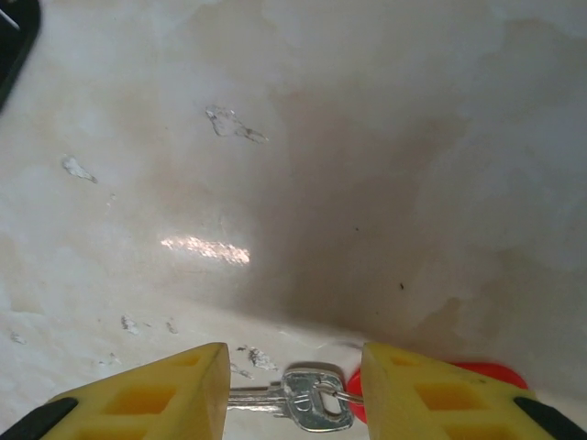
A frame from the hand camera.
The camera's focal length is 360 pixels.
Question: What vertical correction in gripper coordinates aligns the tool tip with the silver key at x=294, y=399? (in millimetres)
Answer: 28 millimetres down

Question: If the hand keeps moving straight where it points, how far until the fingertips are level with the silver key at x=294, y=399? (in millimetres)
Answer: 10 millimetres

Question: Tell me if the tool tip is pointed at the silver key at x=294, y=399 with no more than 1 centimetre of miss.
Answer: nope

